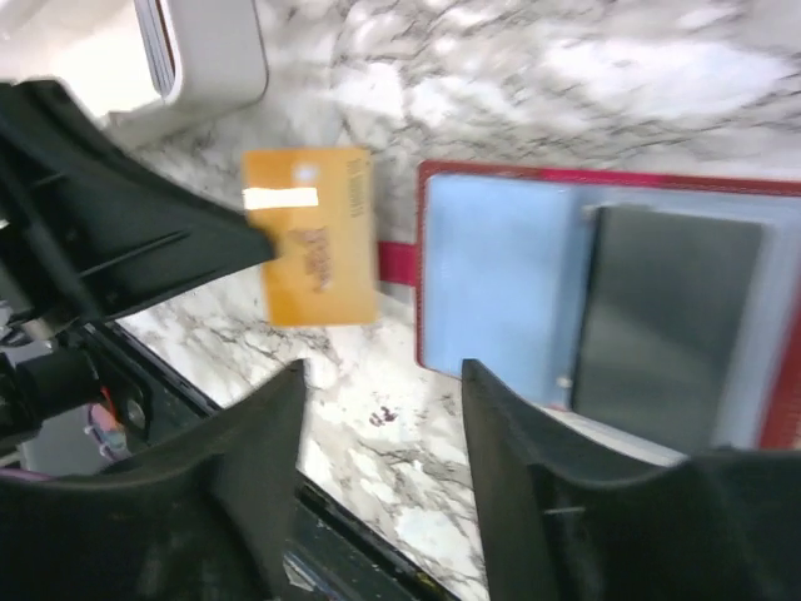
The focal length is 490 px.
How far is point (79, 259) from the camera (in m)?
0.20
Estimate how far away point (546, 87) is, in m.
0.19
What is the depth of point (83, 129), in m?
0.21
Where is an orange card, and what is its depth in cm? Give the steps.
Location: (313, 238)
Endpoints: (305, 148), (314, 326)
Size in pixels = sqrt((314 - 305)**2 + (326 - 148)**2) = 178 px
Physical size ~ 8.3 cm
Distance from the camera = focal length * physical size / size in pixels = 490 * 8.3 / 178 = 22.8 cm
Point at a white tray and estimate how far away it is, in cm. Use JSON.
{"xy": [214, 50], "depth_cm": 23.6}
